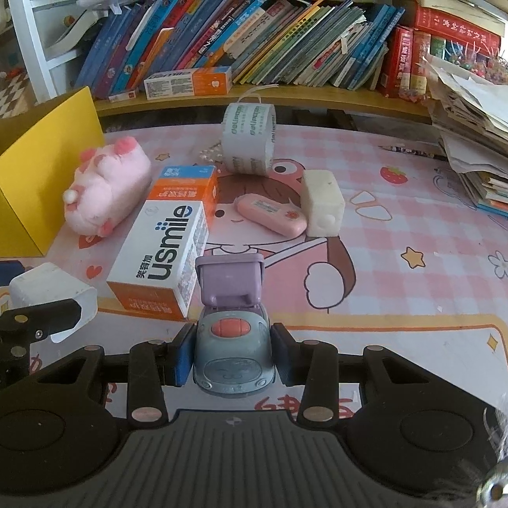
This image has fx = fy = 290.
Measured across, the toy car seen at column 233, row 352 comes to 3 cm.
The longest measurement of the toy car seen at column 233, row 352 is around 6 cm.
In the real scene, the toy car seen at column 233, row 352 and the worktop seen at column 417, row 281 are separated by 19 cm, point to point.
